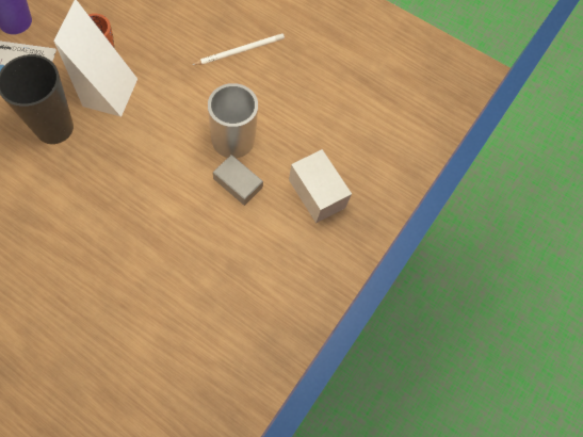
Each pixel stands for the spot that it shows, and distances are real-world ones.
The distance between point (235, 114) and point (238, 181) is 99 millimetres.
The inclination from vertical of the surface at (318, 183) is 90 deg.
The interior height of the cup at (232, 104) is 75 millimetres.
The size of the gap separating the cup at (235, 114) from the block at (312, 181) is 64 millimetres.
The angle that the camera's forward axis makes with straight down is 23 deg.
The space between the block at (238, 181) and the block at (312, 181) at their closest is 36 millimetres.
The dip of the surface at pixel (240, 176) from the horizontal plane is 0 deg.
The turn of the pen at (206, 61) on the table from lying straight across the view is 23 deg.
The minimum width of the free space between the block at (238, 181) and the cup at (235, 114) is 5 millimetres.
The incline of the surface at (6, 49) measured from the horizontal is 0 deg.
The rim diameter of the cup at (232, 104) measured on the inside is 53 millimetres.
